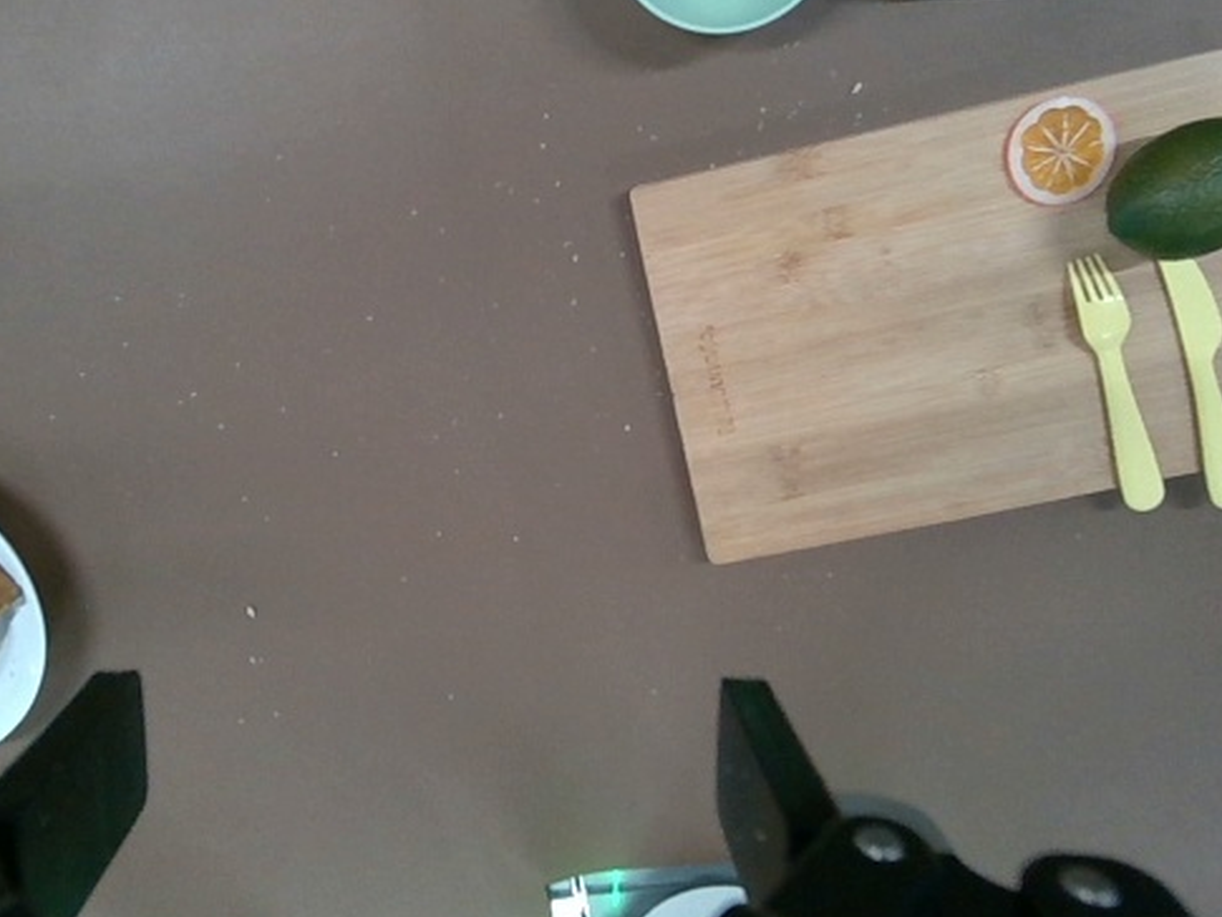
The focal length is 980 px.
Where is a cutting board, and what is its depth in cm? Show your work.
Position in the image: (883, 369)
Endpoints: (931, 119), (1012, 506)
Apparent span = √((1012 - 931)² + (506 - 119)²) = 395 px
True span ≈ 23.7 cm
Depth = focal length · true span / apparent span = 980 · 23.7 / 395 = 58.8 cm
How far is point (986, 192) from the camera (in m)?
0.543
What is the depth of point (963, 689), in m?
0.628
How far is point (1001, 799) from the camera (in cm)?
64.4
